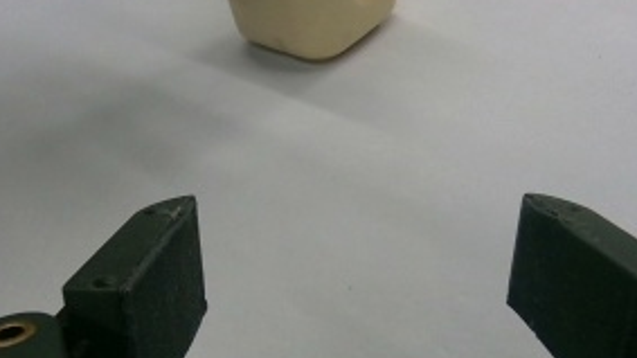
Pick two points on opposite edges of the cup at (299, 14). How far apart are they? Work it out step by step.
Real size ~ 9.3 cm
Edges: (232, 14), (390, 14)
Size in the image = 390 - 232 = 158 px
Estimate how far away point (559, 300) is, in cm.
9.0
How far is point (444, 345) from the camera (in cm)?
16.2
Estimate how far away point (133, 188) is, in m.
0.236
